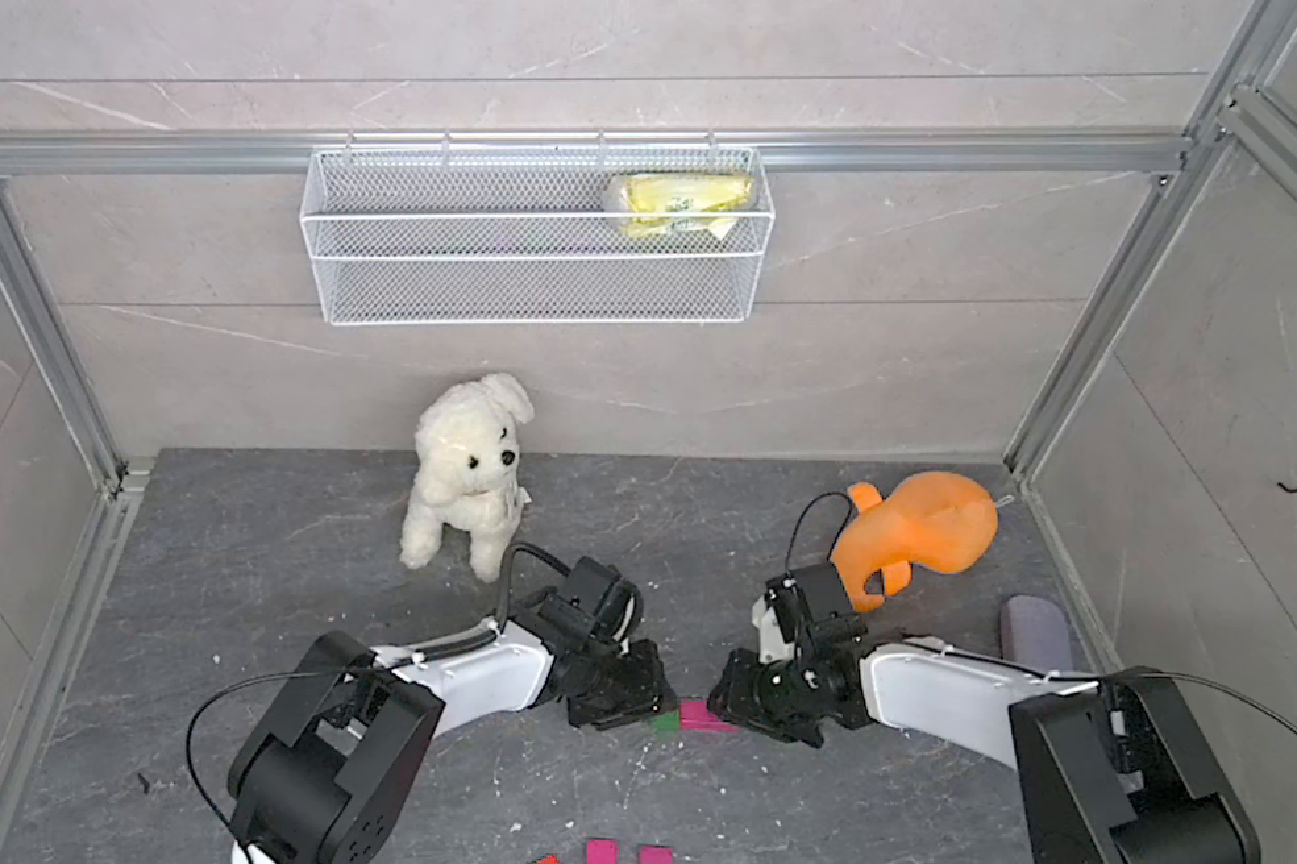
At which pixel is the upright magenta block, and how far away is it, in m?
(599, 855), 0.888 m
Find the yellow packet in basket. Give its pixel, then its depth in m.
(714, 204), 0.861 m
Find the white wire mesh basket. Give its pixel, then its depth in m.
(601, 235), 0.910 m
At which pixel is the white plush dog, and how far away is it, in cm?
(469, 452), 98.2 cm
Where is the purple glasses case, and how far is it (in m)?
(1035, 632), 1.035 m
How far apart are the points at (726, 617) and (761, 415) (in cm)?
28.1
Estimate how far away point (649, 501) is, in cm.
120.3
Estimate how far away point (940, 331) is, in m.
1.116
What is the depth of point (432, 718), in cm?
58.6
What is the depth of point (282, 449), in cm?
125.1
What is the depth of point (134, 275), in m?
1.068
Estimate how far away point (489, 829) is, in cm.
92.1
